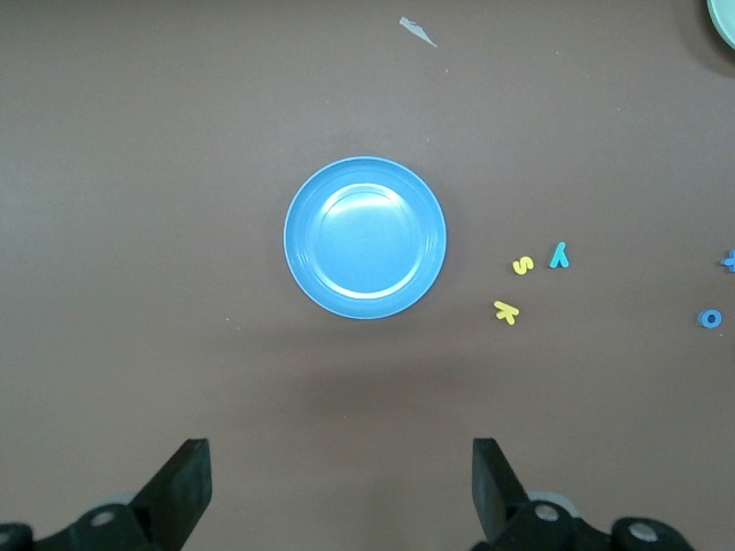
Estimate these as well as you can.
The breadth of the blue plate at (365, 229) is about 19.7 centimeters.
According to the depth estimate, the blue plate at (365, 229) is 55.8 centimeters from the camera.
